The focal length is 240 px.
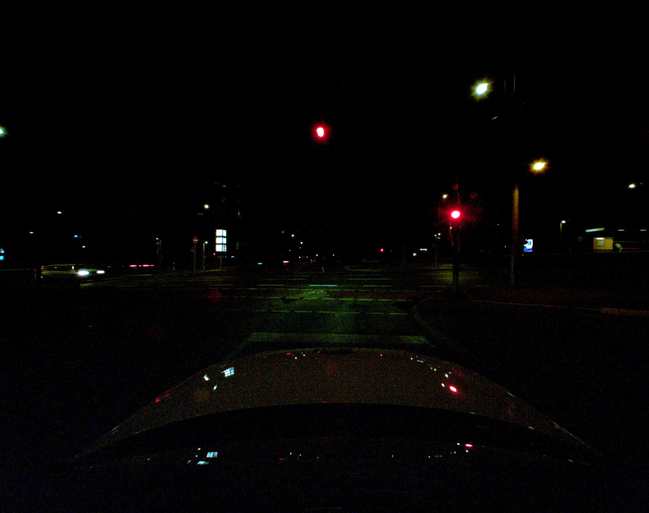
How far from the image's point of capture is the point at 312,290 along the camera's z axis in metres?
11.2

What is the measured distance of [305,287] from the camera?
40.6 ft

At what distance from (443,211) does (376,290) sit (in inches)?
1727

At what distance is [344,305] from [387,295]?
109 inches

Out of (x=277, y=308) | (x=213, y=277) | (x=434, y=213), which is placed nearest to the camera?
(x=277, y=308)

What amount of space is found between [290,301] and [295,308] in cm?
129

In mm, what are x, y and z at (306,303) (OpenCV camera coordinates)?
(-743, 1609, 8083)

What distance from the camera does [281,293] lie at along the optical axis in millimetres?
10498

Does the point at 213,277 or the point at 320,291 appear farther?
the point at 213,277

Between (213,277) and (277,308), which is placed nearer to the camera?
(277,308)

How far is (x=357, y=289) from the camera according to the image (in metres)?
11.8

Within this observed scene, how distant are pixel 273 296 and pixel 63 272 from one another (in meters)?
22.1

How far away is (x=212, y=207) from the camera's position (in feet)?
197

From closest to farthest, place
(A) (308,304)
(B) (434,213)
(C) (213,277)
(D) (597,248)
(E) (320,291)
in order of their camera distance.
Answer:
(A) (308,304), (E) (320,291), (C) (213,277), (D) (597,248), (B) (434,213)

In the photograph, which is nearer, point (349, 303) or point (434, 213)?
point (349, 303)

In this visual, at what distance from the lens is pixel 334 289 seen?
38.9 feet

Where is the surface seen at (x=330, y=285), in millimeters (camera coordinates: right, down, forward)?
(68, 1658, 13603)

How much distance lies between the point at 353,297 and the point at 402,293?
250cm

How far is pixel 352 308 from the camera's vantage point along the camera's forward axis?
740 cm

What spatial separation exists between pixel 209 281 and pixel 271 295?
9575mm

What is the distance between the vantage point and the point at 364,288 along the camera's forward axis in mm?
12233

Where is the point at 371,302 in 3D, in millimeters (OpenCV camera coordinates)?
(1465, 1622, 8407)

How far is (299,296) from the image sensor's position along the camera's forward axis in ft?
31.5
